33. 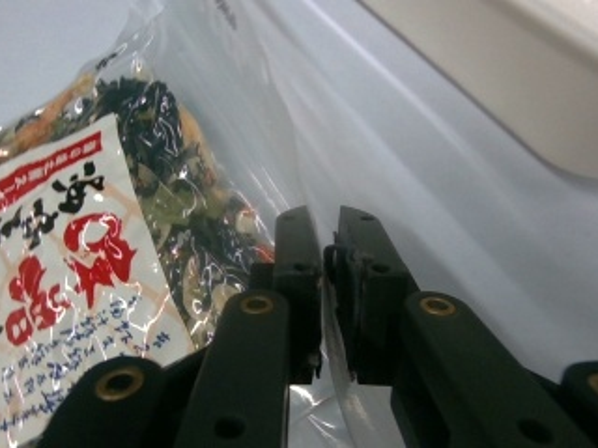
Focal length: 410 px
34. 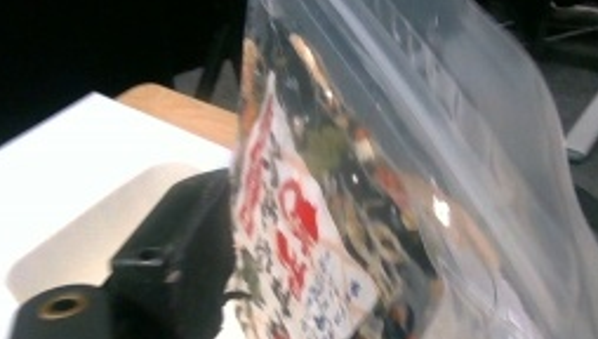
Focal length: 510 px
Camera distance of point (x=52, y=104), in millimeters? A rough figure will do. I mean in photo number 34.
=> around 1257 millimeters
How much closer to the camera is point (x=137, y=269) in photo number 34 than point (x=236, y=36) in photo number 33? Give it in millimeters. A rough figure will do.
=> 97 millimeters
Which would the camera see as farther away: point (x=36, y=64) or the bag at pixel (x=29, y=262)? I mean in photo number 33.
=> point (x=36, y=64)
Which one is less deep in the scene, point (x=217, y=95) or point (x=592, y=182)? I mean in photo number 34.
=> point (x=592, y=182)
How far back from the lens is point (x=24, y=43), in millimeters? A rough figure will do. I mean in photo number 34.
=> around 1166 millimeters
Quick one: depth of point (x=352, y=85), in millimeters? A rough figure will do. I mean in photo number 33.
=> around 147 millimeters
